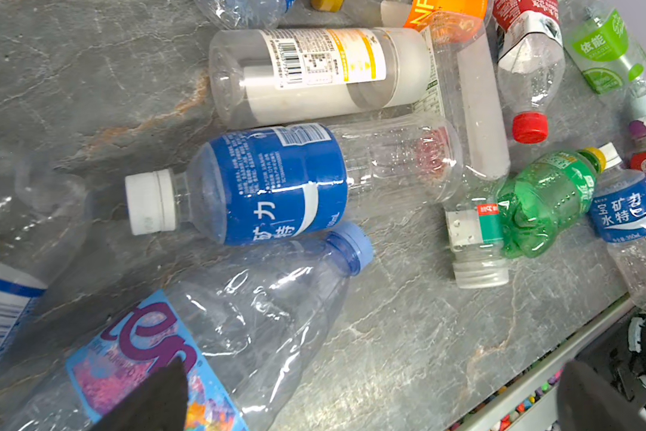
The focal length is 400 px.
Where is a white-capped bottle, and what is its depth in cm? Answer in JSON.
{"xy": [284, 75], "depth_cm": 24.8}
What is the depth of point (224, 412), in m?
0.19
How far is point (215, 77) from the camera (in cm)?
26.7
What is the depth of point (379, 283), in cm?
30.6
